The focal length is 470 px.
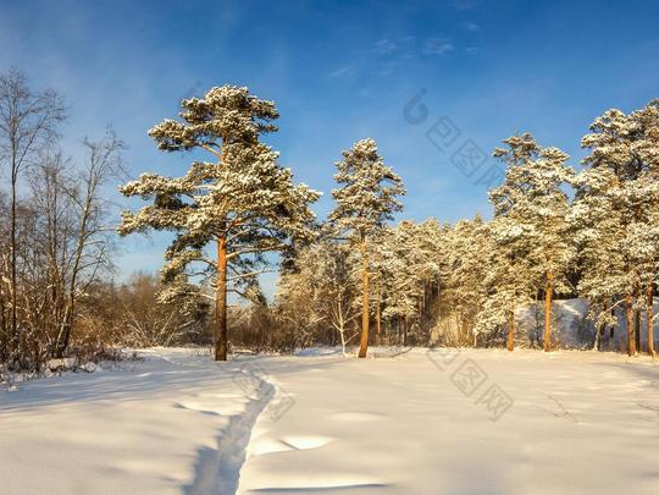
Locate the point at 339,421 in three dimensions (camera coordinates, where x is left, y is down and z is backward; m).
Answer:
(-0.13, 2.16, -5.85)

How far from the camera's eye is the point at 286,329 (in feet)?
119

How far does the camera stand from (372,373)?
14.2 meters

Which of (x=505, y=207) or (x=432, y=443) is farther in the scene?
(x=505, y=207)

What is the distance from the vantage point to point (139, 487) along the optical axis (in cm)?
327

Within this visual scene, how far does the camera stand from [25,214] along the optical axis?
39.9ft

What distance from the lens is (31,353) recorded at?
10.6 meters

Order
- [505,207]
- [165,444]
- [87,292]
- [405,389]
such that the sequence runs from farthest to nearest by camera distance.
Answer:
[505,207]
[87,292]
[405,389]
[165,444]

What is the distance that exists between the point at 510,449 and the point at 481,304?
3445 centimetres

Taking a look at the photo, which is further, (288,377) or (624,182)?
(624,182)

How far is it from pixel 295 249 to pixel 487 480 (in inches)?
638

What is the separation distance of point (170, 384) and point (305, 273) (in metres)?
36.9

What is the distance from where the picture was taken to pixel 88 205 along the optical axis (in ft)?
46.6

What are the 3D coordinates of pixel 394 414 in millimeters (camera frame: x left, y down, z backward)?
(-887, 2269, -6356)

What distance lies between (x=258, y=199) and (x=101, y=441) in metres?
12.7

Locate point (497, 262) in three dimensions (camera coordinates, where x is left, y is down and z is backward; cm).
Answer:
(-1136, 99, -3152)

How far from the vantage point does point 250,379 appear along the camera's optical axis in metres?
10.3

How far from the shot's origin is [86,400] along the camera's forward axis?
611 cm

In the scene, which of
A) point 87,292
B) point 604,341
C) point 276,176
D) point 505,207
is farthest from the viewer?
point 604,341

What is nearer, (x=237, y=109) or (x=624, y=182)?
(x=237, y=109)

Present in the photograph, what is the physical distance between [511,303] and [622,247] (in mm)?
6688

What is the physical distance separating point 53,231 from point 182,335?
964 inches

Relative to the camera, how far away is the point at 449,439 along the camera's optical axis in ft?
16.3
